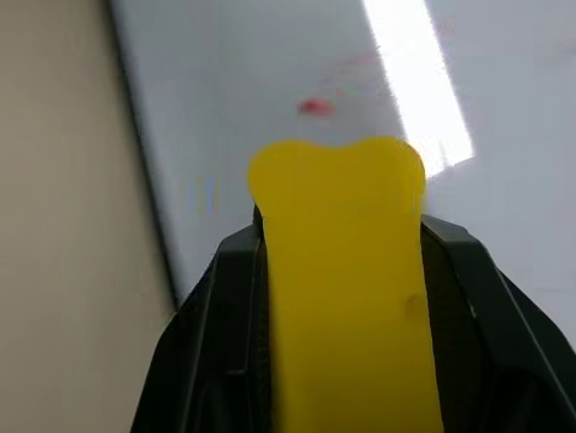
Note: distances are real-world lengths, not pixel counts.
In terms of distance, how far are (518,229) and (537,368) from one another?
5.6 centimetres

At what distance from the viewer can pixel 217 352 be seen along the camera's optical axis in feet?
0.21

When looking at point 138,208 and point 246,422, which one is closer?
point 246,422

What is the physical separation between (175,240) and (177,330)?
0.07 m

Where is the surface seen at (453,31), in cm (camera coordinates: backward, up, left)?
(-11.8, 4.6, -4.1)

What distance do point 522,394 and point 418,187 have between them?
1.49 inches

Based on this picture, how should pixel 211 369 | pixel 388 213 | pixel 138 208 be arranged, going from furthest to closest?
1. pixel 138 208
2. pixel 388 213
3. pixel 211 369

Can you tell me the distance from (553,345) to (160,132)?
0.11 m

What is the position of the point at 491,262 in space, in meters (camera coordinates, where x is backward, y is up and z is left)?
(-0.075, -0.007, -0.031)

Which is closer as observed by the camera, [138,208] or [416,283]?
[416,283]

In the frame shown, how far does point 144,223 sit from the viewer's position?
14.0 cm

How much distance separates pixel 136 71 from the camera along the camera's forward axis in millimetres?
136

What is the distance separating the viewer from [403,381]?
0.250ft

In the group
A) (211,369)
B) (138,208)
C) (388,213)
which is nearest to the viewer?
(211,369)

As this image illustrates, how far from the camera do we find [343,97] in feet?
0.40

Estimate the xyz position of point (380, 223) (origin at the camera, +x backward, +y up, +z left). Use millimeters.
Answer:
(-84, -1, -16)

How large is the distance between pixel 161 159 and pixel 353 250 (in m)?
0.07

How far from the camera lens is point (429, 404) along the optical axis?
7.5 centimetres

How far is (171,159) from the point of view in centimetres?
13.1

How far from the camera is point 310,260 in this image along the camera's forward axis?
8.2cm

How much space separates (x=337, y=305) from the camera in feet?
0.26

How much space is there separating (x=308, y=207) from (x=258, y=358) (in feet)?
0.10
